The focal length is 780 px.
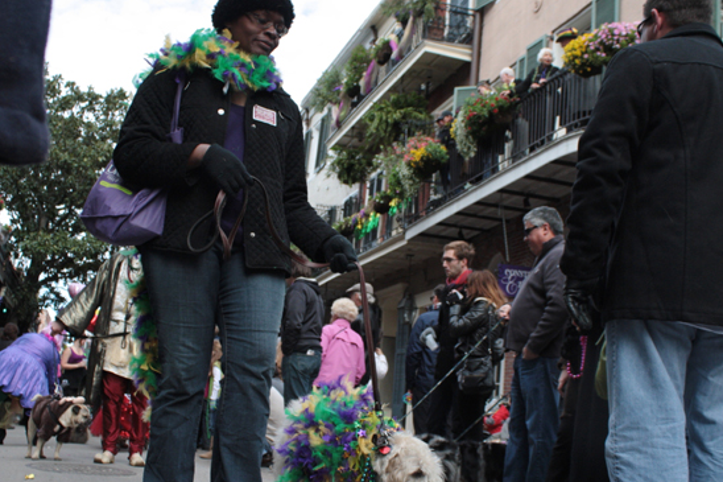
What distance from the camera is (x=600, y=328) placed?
4015 mm

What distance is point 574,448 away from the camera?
4.30 metres

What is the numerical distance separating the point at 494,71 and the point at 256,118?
14941 millimetres

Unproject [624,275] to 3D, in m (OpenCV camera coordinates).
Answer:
(0.95, 0.12, 2.82)

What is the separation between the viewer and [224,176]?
2981 millimetres

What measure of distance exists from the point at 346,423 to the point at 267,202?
101 centimetres

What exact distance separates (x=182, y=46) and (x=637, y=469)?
8.05 feet

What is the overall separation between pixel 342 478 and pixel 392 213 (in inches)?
642

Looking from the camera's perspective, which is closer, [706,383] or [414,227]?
[706,383]

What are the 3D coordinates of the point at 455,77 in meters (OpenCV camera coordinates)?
(2.32, -4.03, 19.55)

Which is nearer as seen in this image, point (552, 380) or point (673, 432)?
point (673, 432)

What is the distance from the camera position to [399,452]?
3294 millimetres

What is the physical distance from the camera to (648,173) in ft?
9.51

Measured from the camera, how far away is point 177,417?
3.01 metres

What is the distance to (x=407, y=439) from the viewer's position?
337 cm

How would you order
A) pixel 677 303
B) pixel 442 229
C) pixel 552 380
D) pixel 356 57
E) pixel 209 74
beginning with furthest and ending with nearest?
pixel 356 57
pixel 442 229
pixel 552 380
pixel 209 74
pixel 677 303

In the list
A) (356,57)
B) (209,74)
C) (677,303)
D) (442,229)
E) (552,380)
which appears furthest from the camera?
(356,57)

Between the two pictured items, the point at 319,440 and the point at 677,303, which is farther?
the point at 319,440

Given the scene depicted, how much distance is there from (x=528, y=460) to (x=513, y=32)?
12802mm

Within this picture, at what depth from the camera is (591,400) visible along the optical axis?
434 centimetres

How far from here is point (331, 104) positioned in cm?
2847

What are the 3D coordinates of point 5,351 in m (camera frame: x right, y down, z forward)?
(-4.11, 1.28, 8.90)

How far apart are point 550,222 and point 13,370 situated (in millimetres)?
6211
